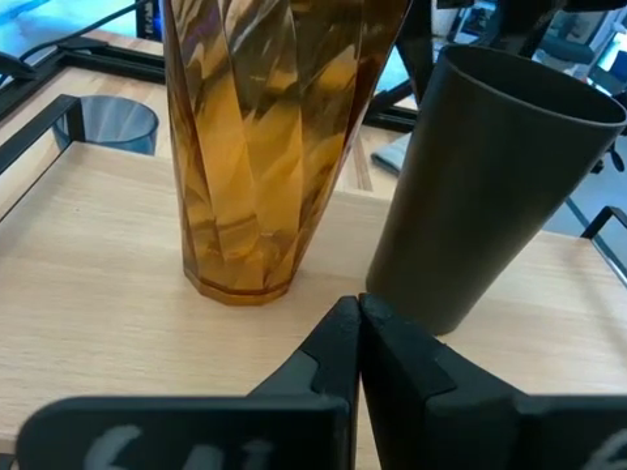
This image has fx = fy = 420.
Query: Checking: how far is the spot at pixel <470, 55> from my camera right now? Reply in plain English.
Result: I'd say 19.1 cm.
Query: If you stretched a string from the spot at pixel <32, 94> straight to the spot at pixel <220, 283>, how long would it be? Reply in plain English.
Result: 56.5 cm or so.
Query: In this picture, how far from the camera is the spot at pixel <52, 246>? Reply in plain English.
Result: Approximately 21.8 cm.
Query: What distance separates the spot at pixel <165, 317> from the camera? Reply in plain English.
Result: 20.2 cm, roughly.
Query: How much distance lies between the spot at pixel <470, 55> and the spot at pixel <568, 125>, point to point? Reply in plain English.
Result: Looks like 6.9 cm.
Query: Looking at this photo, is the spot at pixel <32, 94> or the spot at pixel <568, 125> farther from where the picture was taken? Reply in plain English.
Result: That's the spot at pixel <32, 94>.
